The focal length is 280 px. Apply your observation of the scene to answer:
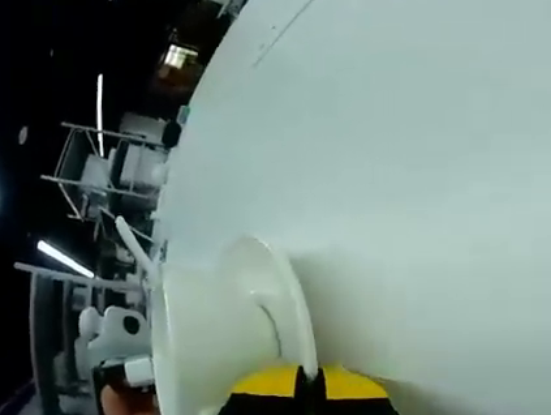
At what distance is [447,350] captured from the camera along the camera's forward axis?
0.082 meters

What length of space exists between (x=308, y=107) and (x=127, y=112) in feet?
18.653

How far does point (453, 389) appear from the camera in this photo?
2.87 inches

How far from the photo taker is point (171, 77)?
4824mm

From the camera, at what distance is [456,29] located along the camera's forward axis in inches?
4.02

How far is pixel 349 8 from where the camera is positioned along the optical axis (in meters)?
0.199

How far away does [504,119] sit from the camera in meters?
0.079

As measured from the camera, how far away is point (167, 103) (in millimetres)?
4974

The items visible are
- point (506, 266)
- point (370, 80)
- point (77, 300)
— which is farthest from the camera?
point (77, 300)

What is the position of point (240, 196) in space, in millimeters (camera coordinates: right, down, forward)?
(-40, -13, 313)

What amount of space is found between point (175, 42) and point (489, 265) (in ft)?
19.529

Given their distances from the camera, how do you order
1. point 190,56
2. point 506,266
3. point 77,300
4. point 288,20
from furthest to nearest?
point 190,56 → point 77,300 → point 288,20 → point 506,266

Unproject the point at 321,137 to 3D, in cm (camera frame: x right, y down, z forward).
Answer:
(3.2, -5.1, 19.4)

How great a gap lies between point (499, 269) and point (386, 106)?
107mm

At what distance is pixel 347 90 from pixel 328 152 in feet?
0.155

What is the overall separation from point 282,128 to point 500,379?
0.249 m

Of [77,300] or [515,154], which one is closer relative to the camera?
[515,154]

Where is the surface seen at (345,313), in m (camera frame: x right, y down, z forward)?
(0.037, 0.057, 0.137)

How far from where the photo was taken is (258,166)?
283mm

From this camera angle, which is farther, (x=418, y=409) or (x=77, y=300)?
(x=77, y=300)

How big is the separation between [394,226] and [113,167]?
289.5cm

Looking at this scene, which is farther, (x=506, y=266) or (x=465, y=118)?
(x=465, y=118)

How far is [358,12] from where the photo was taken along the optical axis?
0.185 m
